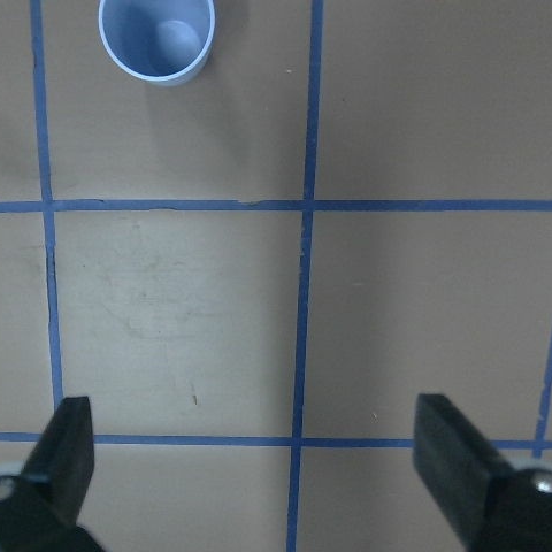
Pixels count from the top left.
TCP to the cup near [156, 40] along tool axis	342 millimeters
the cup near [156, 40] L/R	left
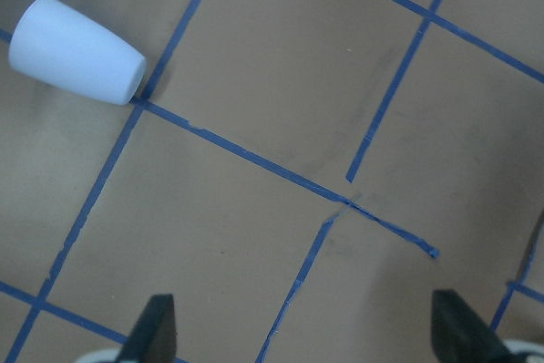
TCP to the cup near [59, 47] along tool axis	233 millimeters
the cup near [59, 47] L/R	left
